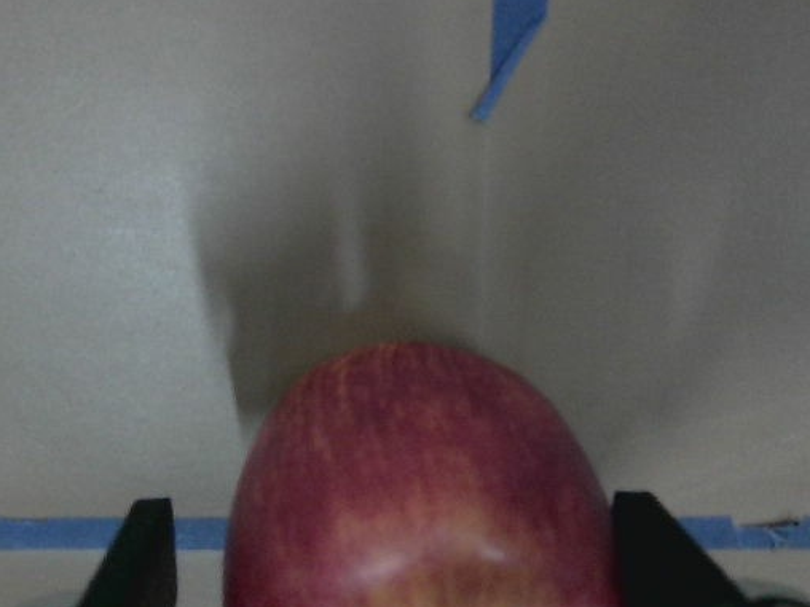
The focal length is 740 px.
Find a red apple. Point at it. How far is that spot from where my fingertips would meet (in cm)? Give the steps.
Where the fingertips would meet: pixel (386, 513), depth ≈ 16.0 cm
Red apple: pixel (418, 493), depth ≈ 12.7 cm
Ahead = object depth − fingertip depth = 12.7 − 16.0 = -3.3 cm
Right of the fingertips ≈ 0.3 cm
Down from the fingertips ≈ -1.6 cm
Total distance = √(ahead² + right² + down²) = √((-3.3)² + 0.3² + (-1.6)²) = 3.7 cm
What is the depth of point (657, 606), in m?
0.12
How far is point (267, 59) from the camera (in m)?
0.14
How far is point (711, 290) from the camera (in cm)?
15.2
